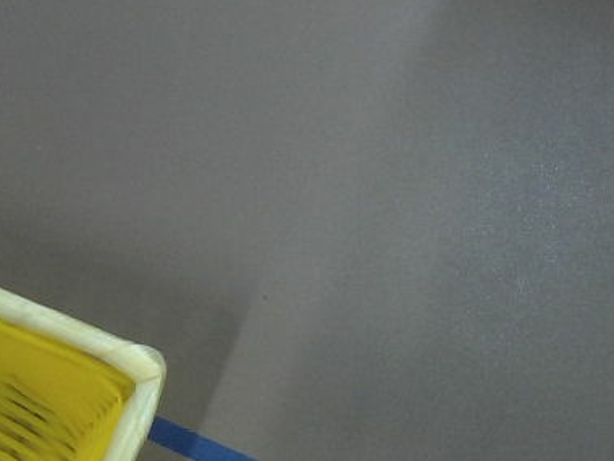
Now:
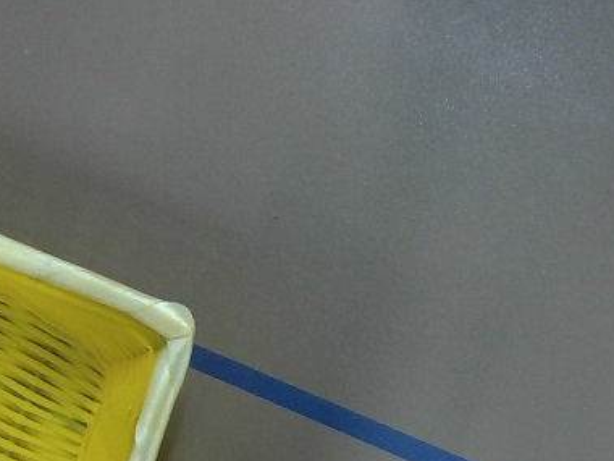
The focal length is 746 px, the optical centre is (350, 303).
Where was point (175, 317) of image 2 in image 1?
[145, 358]
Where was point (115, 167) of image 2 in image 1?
[110, 250]
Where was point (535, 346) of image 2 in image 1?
[535, 429]
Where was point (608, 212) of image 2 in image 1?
[602, 292]
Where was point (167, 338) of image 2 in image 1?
[135, 382]
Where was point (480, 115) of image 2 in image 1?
[468, 201]
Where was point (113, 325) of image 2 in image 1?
[83, 376]
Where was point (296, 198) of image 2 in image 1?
[286, 278]
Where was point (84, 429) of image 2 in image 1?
out of view
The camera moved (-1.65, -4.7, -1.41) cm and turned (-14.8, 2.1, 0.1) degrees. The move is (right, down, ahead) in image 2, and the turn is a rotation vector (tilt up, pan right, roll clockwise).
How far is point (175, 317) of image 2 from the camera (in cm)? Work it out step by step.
In image 1: (145, 358)
Lens distortion: small
With the camera's turn undone = (145, 358) rotated by (14.8, -2.1, -0.1) degrees = (112, 164)
Disparity in y = 164 − 317 = -153 px
Pixels from centre = 164 − 303 = -139 px
Depth = (focal length × move down − pixels from centre × move ahead) / disparity = (746 × (-4.7) − (-139) × (-1.41)) / (-153) = (-3506.2 − 195.99) / (-153) = -3702.19 / (-153) = 24.2 cm
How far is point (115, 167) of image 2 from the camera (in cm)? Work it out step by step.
In image 1: (110, 250)
Lens distortion: small
With the camera's turn undone = (110, 250) rotated by (14.8, -2.1, -0.1) degrees = (65, 46)
Disparity in y = 46 − 167 = -121 px
Pixels from centre = 46 − 303 = -257 px
Depth = (focal length × move down − pixels from centre × move ahead) / disparity = (746 × (-4.7) − (-257) × (-1.41)) / (-121) = (-3506.2 − 362.37) / (-121) = -3868.57 / (-121) = 32.0 cm
